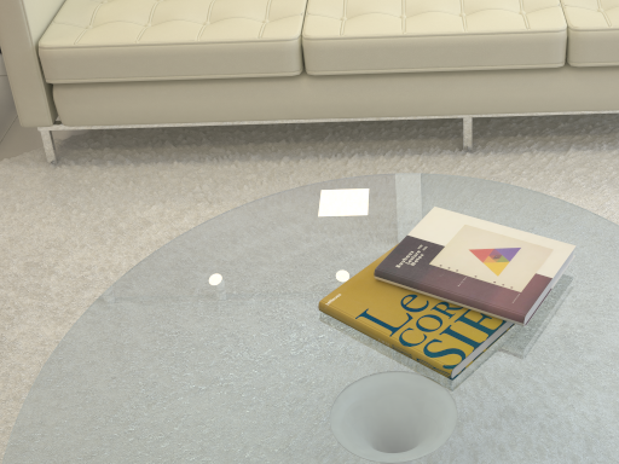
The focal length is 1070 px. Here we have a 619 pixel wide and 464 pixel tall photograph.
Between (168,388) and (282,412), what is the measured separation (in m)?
0.22

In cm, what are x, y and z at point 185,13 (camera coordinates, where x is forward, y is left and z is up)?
(332, 38, 68)

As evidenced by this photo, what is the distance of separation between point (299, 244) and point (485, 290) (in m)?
0.46

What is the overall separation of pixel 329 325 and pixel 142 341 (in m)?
0.36

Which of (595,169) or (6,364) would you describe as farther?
(595,169)

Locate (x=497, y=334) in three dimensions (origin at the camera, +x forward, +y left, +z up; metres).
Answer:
(1.99, -0.35, -0.19)

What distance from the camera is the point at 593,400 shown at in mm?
1841

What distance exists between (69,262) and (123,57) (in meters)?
0.63

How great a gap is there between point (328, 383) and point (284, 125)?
1.75m

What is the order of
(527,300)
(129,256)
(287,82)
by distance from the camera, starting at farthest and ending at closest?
1. (287,82)
2. (129,256)
3. (527,300)

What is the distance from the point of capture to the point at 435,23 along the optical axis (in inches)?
123

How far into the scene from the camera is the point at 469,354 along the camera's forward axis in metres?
1.93

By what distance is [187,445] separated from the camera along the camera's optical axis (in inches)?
72.8

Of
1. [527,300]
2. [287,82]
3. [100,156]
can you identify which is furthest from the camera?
[100,156]

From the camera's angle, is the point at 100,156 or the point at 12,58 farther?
the point at 100,156

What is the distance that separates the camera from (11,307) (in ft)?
9.44

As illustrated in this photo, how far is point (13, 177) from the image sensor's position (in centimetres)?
342

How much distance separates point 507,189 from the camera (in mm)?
2415

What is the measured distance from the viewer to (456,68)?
312 centimetres

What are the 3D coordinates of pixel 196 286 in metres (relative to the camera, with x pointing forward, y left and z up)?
(2.21, 0.23, -0.11)

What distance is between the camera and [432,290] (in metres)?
2.06

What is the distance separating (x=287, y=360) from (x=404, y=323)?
23cm
